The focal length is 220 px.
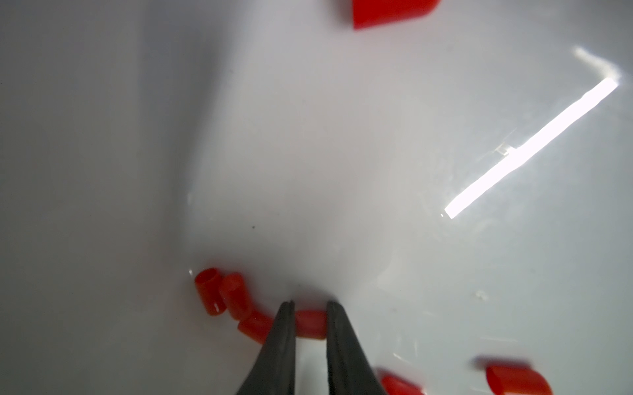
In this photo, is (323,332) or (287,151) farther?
(323,332)

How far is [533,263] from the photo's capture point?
69 mm

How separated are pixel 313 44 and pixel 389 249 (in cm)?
6.1

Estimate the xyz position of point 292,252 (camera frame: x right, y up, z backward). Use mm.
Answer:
(-8, -21, -82)

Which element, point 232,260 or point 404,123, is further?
point 232,260

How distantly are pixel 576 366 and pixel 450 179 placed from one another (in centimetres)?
8.9

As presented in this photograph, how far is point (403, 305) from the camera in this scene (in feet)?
0.274

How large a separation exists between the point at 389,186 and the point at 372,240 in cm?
1.9

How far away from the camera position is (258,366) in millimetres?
65

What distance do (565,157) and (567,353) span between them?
74 millimetres

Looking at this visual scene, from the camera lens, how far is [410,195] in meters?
0.066

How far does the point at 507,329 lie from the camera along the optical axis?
0.081 meters

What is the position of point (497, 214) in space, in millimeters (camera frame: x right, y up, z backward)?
(53, -6, -64)

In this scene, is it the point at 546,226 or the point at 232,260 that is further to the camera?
the point at 232,260

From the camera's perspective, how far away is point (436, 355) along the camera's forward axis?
92 mm

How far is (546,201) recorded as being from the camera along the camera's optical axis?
0.198 feet

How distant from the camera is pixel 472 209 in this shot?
0.065 metres
